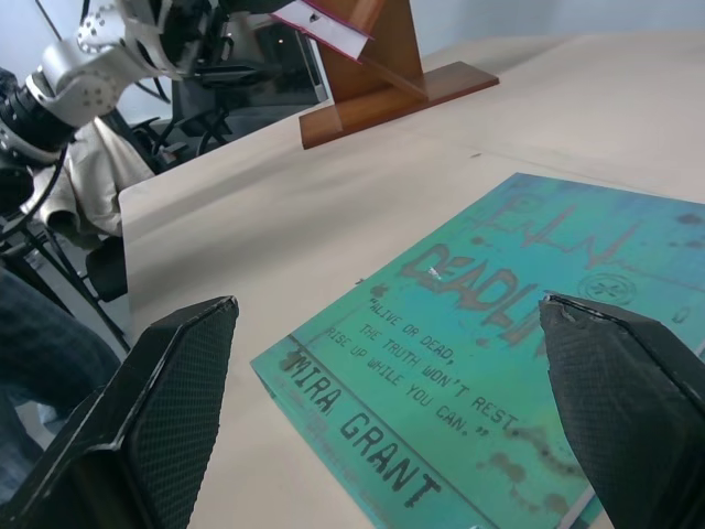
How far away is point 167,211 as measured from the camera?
1.955ft

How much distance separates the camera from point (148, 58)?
38.0 centimetres

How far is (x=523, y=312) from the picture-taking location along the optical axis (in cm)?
21.9

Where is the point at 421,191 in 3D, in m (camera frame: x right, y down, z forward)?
(0.071, -0.070, 0.408)

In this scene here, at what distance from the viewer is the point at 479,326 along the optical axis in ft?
0.724

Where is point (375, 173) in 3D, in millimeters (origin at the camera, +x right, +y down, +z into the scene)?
(32, -102, 480)

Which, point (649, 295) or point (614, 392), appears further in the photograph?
point (649, 295)

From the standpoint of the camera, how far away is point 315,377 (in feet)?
0.746

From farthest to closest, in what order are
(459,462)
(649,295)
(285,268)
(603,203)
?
(285,268) > (603,203) > (649,295) > (459,462)

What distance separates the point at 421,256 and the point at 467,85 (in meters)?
0.437

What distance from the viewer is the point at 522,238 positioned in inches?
10.56

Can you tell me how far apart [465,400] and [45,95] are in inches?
17.14

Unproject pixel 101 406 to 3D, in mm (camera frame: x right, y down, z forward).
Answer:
(-34, 20, 61)

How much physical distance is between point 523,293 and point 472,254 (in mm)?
50

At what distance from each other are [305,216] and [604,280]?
288mm

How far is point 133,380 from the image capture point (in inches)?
2.53

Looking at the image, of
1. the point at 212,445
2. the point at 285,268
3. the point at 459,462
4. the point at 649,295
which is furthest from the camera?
the point at 285,268

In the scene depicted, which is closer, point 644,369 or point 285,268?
point 644,369

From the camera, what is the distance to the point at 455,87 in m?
0.627

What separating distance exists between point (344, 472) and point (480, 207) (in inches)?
8.24

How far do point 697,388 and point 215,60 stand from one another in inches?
16.46

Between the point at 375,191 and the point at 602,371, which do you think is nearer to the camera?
the point at 602,371

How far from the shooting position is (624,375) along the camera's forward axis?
0.069 m
